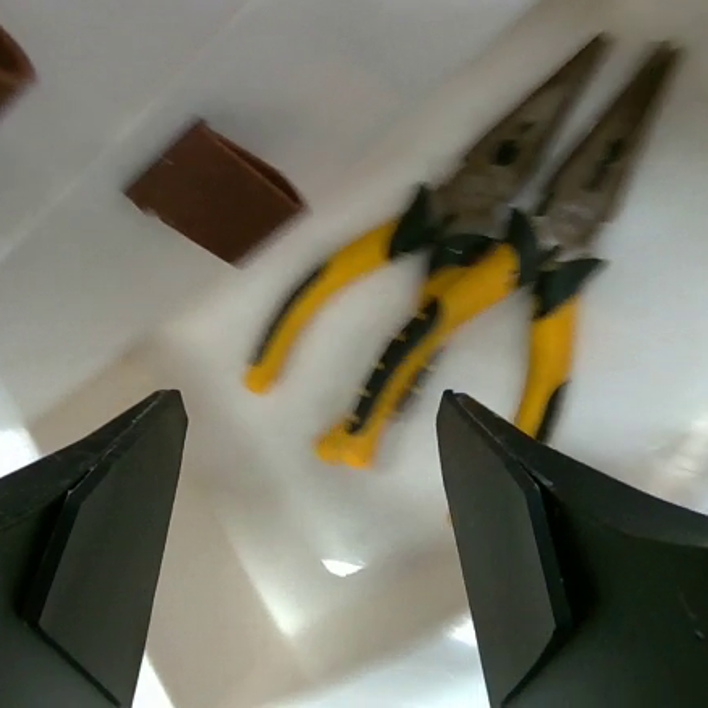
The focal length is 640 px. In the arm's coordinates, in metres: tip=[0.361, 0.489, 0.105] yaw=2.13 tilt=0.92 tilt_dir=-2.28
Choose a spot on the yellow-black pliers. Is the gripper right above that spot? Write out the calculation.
Yellow-black pliers: at (505, 157)
Where the gripper would land: (389, 380)
Error right in the picture ≈ 0.038 m
Error up in the picture ≈ 0.072 m
Picture right, in the arm's axes = (cos(yaw), sin(yaw)) = (cos(2.13), sin(2.13)) = (-0.531, 0.848)
Picture up, in the arm's axes = (-sin(yaw), cos(yaw)) = (-0.848, -0.531)
Move = error right × picture right + error up × picture up = 0.038 × (-0.531, 0.848) + 0.072 × (-0.848, -0.531) = (-0.081, -0.006) m
Goal = tip + move = (0.361, 0.489) + (-0.081, -0.006) = (0.280, 0.483) m
Length of the move = √((-0.081)² + (-0.006)²) = 0.081 m
Lined up (within 0.02 m)? 0.081 ≥ 0.02, so no
